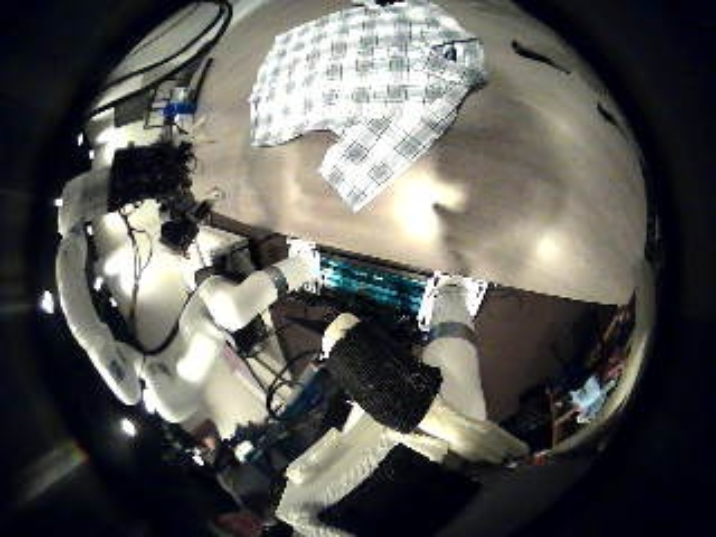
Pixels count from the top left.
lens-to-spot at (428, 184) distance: 24.0 cm
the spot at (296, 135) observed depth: 29.2 cm
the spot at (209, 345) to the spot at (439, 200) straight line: 54.3 cm
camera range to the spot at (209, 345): 28.1 cm
